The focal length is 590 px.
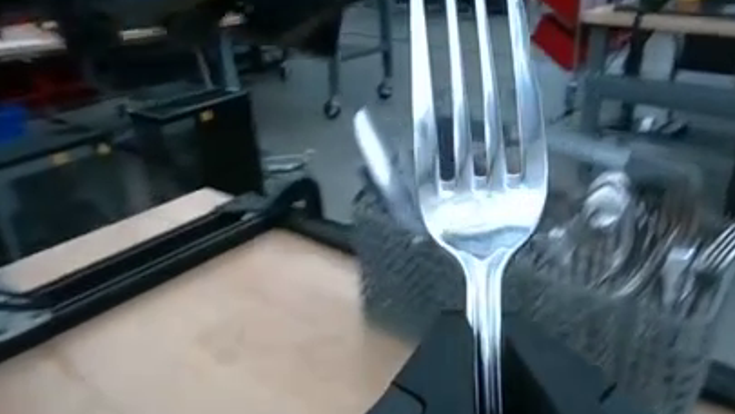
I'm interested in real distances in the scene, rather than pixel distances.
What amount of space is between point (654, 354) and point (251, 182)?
2.56 m

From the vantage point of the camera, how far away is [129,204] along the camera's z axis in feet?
7.99

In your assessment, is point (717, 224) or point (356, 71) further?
point (356, 71)

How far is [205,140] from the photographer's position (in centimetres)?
257.3

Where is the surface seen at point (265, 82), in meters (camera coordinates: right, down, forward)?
(-0.785, -0.975, 4.756)

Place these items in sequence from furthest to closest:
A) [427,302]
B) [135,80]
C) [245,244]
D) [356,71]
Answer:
[356,71], [135,80], [245,244], [427,302]

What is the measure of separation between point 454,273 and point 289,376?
0.586 feet

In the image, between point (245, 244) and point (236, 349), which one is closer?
point (236, 349)

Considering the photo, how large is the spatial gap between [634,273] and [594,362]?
2.86 inches

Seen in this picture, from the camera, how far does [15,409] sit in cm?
51.7

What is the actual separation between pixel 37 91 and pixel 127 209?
46.81 inches

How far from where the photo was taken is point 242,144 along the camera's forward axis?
8.905ft

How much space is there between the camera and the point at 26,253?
85.67 inches

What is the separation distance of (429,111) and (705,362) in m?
0.36

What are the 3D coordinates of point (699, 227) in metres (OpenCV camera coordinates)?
(0.240, 0.015, 0.397)

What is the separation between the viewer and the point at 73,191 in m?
2.26

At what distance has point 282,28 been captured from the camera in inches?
11.09

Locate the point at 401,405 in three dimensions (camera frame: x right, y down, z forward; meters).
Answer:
(0.004, 0.023, 0.066)

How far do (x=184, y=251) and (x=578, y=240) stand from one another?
46.8cm

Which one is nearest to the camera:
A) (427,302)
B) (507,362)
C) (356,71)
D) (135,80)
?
(507,362)

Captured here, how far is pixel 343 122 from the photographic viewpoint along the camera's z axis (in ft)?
12.41

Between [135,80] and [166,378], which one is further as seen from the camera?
[135,80]

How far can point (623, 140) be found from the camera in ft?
9.37
